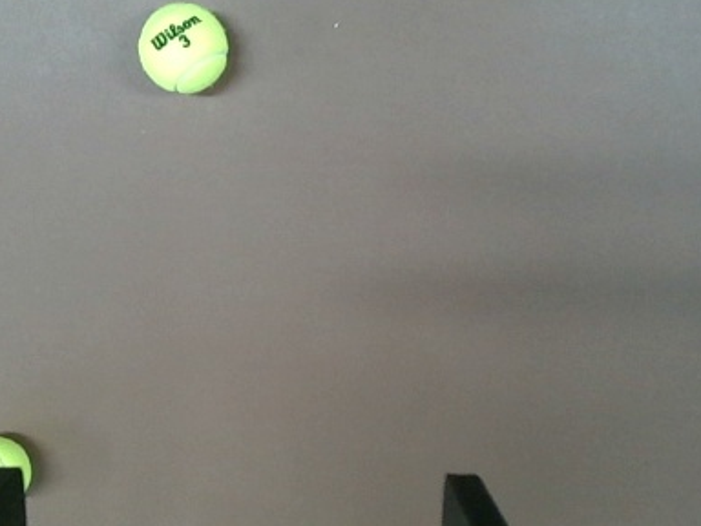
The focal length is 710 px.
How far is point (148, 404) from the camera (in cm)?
65.5
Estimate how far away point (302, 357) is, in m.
0.641
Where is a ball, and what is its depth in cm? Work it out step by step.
Pixel: (183, 46)
Endpoints: (183, 4), (183, 94)
Size in pixels = 94 - 4 = 90 px
Real size ≈ 6.6 cm
Depth = focal length × real size / size in pixels = 710 × 6.6 / 90 = 52.1 cm
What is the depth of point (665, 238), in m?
0.608
